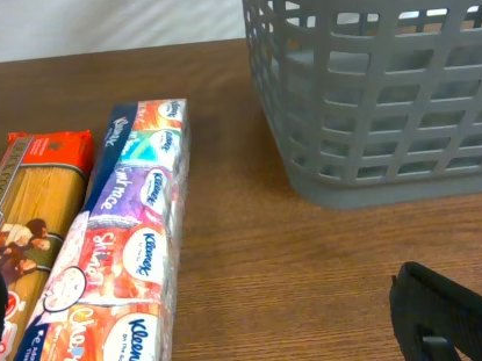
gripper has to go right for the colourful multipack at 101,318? No.
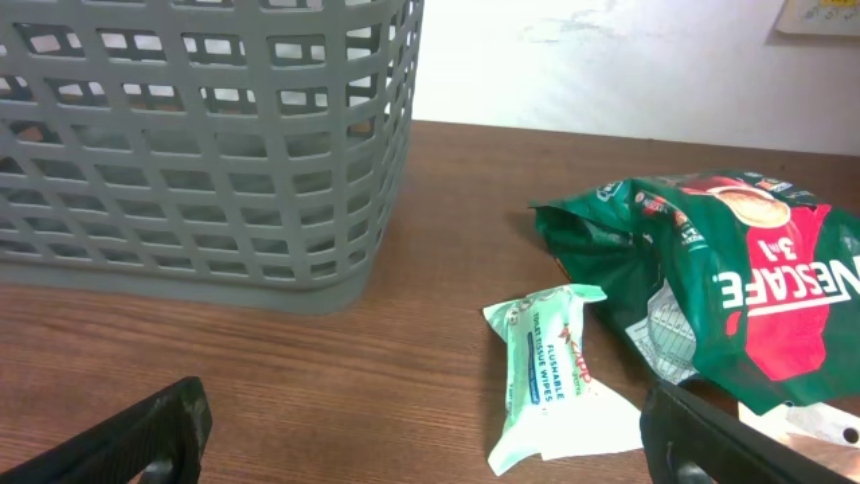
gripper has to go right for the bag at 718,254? Yes.
